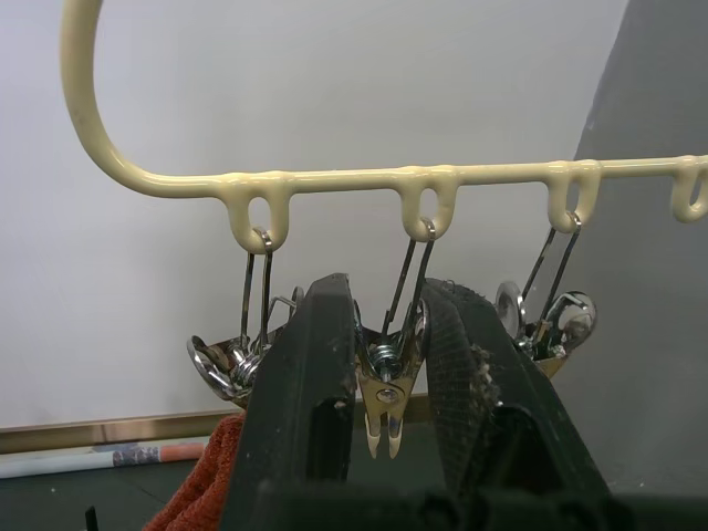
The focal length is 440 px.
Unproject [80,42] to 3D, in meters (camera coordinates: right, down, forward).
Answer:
(-0.041, -0.033, 0.064)

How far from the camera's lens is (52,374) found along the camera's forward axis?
85.9 cm

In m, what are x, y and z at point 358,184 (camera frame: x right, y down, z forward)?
(0.001, -0.017, 0.092)

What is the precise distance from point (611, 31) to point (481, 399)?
0.93 metres

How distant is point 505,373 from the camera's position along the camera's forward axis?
67mm

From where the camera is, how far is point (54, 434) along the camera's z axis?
2.982 ft

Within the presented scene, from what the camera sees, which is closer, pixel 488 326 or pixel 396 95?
pixel 488 326

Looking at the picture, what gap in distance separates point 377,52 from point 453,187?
692 mm

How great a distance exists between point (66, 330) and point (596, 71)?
1110 millimetres

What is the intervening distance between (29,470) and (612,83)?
1.38m

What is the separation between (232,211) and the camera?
0.09 m

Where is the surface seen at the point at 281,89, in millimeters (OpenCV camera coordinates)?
(-120, -287, 706)

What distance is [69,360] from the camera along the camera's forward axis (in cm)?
85.3

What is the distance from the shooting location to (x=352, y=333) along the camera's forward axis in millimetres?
77

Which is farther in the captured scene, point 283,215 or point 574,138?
point 574,138

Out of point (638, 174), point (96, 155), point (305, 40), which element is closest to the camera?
point (96, 155)

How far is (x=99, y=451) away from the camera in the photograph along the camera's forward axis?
0.93 metres

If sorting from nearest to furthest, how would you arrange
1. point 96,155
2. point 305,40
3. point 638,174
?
1. point 96,155
2. point 638,174
3. point 305,40

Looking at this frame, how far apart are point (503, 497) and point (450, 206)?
0.220 feet

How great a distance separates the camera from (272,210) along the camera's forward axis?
9.1 centimetres

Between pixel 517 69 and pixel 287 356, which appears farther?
pixel 517 69

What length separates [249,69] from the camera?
68.2cm

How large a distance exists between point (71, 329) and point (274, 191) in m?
0.92
